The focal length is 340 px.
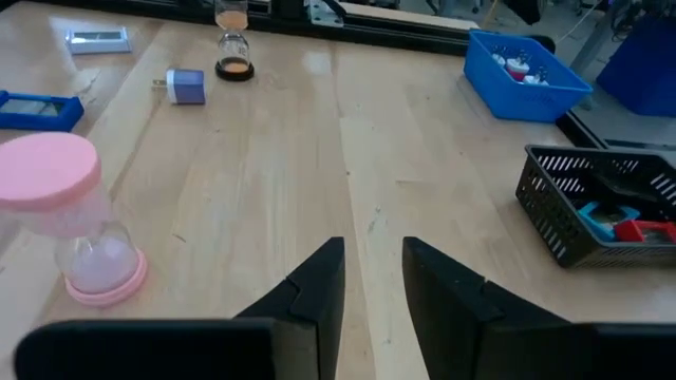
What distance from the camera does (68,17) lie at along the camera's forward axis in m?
0.449

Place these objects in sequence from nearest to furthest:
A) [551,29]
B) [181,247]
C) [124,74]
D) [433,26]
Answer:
[181,247] → [124,74] → [433,26] → [551,29]

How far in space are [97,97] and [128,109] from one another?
0.123 ft

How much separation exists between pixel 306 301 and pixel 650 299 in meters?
0.341

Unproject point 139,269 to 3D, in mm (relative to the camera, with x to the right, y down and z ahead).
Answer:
(-130, 51, 221)

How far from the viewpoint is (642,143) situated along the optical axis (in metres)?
2.189

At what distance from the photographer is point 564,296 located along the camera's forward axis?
10.47 inches

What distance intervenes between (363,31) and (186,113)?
0.315m

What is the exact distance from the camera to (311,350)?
5.3 cm

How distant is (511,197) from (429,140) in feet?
0.344

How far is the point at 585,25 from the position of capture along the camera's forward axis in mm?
3342

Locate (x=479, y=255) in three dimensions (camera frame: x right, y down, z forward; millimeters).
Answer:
(115, 54, 281)

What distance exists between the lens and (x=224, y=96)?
38.2 cm

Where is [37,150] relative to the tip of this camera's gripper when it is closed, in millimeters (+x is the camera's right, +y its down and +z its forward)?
(-148, -37, 45)

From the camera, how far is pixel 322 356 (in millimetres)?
63

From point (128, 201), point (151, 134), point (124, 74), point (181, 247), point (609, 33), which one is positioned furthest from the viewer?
point (609, 33)

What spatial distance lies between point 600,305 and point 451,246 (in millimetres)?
121

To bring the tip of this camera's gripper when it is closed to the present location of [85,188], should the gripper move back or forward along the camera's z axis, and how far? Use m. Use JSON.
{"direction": "forward", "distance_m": 0.042}

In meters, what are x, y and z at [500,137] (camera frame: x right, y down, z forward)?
(0.194, -0.064, 0.413)

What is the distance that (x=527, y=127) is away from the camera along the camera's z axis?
1.449 feet

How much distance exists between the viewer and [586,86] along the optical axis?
16.45 inches

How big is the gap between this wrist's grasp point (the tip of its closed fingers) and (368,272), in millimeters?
151

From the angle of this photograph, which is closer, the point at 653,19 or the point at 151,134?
the point at 151,134

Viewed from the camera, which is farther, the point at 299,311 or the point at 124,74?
the point at 124,74

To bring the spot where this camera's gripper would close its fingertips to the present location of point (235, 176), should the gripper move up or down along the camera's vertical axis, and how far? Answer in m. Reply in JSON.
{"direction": "up", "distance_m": 0.031}

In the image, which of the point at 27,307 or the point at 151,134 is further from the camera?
the point at 151,134
